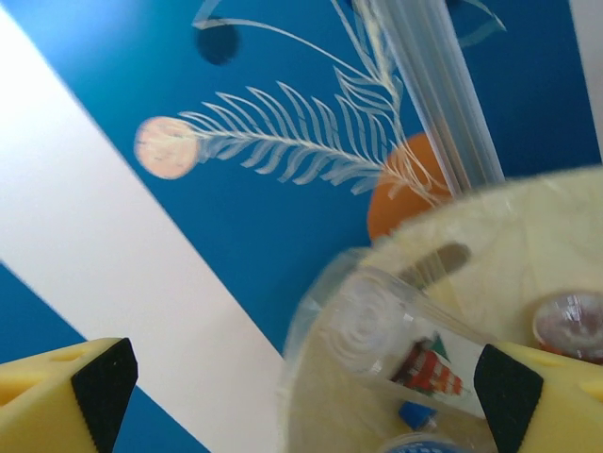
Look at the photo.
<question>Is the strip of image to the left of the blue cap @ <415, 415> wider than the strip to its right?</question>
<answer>yes</answer>
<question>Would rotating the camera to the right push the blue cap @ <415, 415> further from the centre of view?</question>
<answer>no</answer>
